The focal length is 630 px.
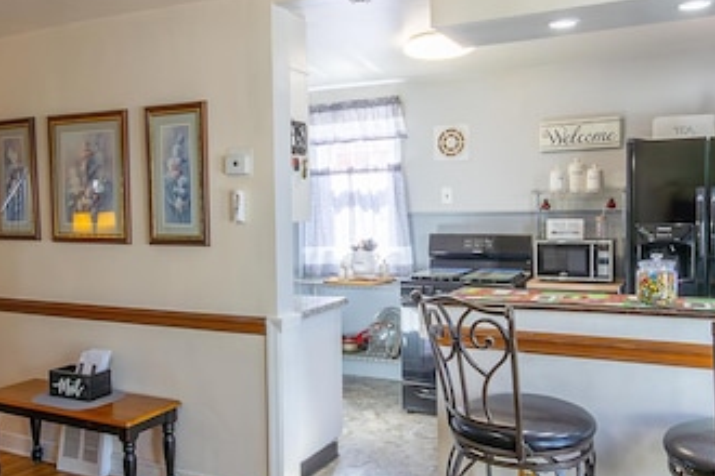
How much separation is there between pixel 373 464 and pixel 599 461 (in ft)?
4.85

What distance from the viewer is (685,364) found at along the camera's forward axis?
6.85 ft

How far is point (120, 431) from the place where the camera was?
2844mm

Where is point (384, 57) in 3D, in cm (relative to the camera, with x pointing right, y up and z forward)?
(19, 123, 426)

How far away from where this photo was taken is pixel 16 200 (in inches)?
144

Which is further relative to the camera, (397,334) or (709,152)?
(397,334)

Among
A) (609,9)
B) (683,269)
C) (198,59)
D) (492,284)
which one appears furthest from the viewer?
(492,284)

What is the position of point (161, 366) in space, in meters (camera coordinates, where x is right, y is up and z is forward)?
(-0.99, -0.65, 3.21)

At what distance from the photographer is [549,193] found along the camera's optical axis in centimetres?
461

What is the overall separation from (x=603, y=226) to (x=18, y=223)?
3.80 metres

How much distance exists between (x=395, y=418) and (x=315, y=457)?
3.21ft

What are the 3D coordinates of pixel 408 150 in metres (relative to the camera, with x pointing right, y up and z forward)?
(0.43, 0.72, 5.15)

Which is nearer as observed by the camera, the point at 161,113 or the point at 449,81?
the point at 161,113

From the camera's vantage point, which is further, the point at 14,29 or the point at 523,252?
the point at 523,252

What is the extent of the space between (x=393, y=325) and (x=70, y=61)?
9.59ft

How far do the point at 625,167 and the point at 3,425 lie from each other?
424 centimetres

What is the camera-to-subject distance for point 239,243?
9.75ft

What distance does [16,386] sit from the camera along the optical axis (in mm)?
3408

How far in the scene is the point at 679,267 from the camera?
11.9 ft

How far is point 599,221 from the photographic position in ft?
14.7

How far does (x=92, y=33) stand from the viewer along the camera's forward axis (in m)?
3.32

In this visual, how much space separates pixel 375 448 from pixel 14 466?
1.99 m

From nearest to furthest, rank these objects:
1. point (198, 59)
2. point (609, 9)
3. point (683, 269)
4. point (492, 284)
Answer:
point (609, 9)
point (198, 59)
point (683, 269)
point (492, 284)
